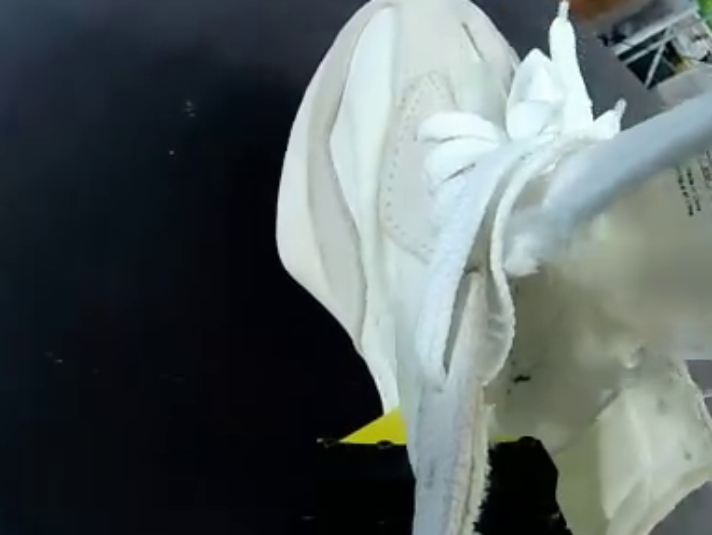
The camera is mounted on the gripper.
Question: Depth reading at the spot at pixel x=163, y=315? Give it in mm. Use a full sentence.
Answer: The camera sees the spot at pixel x=163, y=315 at a depth of 179 mm.

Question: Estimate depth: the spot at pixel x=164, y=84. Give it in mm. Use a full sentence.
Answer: From the viewpoint of this photo, the spot at pixel x=164, y=84 is 194 mm away.

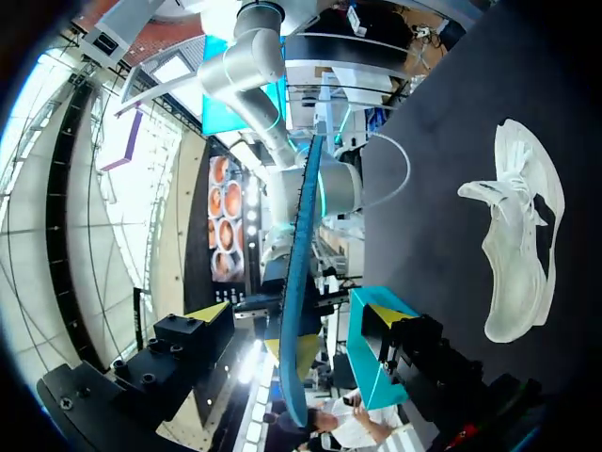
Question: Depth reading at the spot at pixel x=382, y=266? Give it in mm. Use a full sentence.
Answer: The camera sees the spot at pixel x=382, y=266 at a depth of 762 mm.

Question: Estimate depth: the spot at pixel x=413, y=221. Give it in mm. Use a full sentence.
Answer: From the viewpoint of this photo, the spot at pixel x=413, y=221 is 520 mm away.

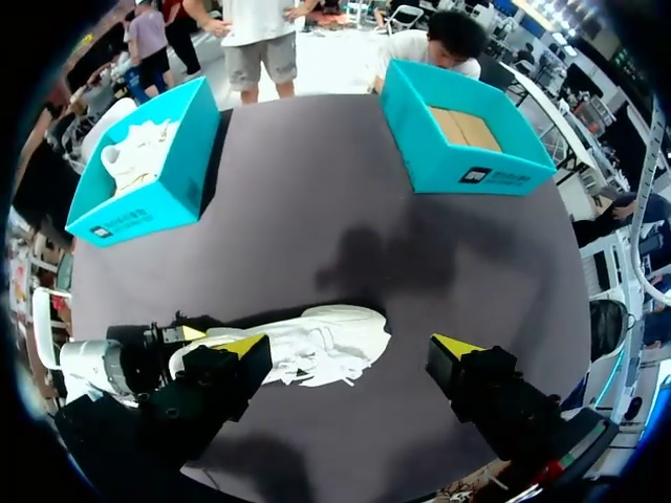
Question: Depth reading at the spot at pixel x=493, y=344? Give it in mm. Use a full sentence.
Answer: The camera sees the spot at pixel x=493, y=344 at a depth of 336 mm.

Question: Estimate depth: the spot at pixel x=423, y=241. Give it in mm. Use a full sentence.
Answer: From the viewpoint of this photo, the spot at pixel x=423, y=241 is 371 mm away.

